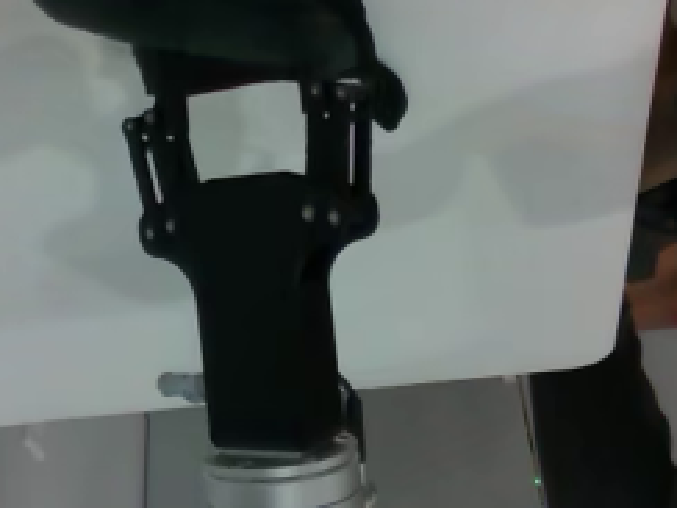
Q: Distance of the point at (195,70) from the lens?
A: The distance from the camera to the point at (195,70) is 41.9 centimeters.
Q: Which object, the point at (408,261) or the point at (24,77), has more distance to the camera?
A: Looking at the point at (408,261) and the point at (24,77), the one further back is the point at (408,261).
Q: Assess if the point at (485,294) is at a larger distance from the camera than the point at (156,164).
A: Yes
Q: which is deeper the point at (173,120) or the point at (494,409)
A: Of the point at (173,120) and the point at (494,409), the one sitting further away is the point at (494,409).
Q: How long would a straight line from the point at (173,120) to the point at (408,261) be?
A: The estimated distance from the point at (408,261) to the point at (173,120) is 20.7 centimeters.
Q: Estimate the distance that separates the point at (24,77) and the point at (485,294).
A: The distance separating the point at (24,77) and the point at (485,294) is roughly 28.9 centimeters.
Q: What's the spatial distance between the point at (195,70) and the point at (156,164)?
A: Measured in 3D, the distance from the point at (195,70) to the point at (156,164) is 4.0 centimeters.
